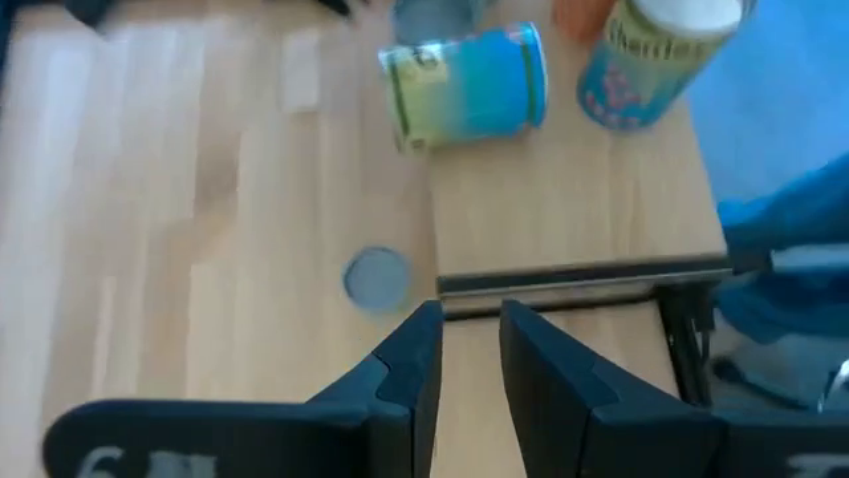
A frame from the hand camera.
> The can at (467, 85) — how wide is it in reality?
About 0.062m
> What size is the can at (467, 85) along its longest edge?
About 0.098m
